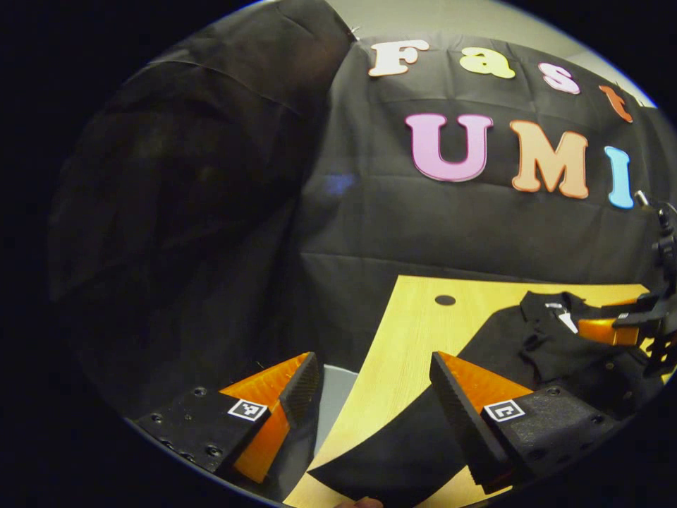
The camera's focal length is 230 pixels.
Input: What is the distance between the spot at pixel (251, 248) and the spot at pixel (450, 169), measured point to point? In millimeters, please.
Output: 680 mm
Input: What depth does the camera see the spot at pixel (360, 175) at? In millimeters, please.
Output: 795 mm
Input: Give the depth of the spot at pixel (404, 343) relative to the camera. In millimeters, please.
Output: 330 mm
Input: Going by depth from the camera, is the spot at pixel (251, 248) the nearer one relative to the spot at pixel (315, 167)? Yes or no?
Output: Yes
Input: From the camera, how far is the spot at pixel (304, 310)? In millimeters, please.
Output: 870 mm
